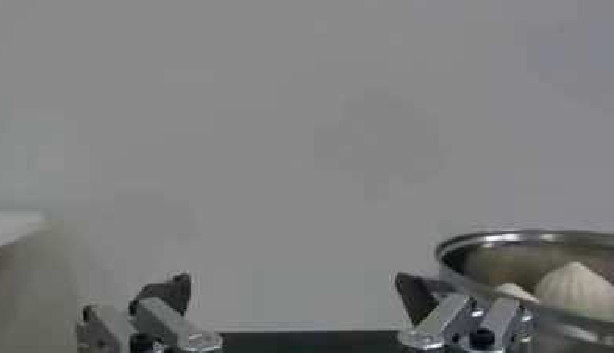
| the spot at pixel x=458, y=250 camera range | 0.51 m |
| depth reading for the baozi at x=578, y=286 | 0.46 m |
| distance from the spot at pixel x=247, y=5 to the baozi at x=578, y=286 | 0.50 m |
